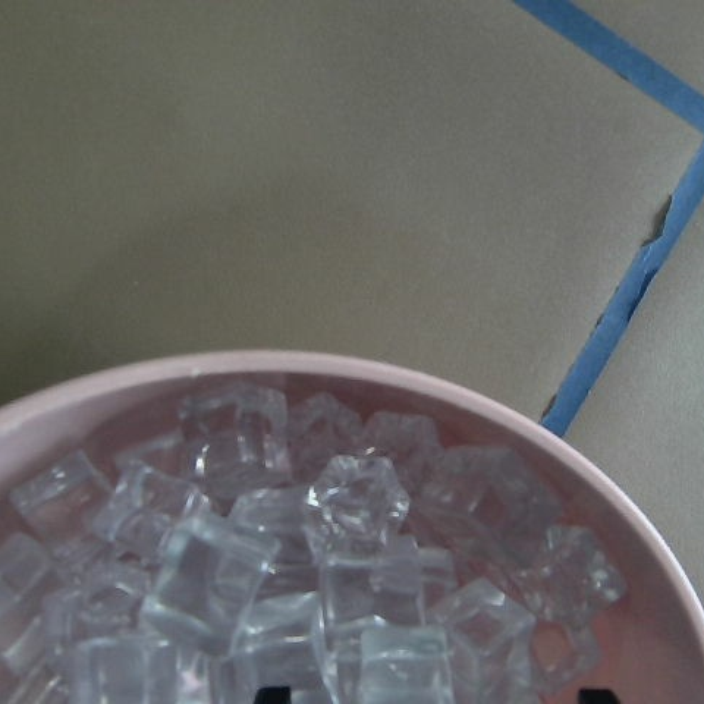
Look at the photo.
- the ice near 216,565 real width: 2.2 cm
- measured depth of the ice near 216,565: 15.3 cm
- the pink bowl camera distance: 15.4 cm
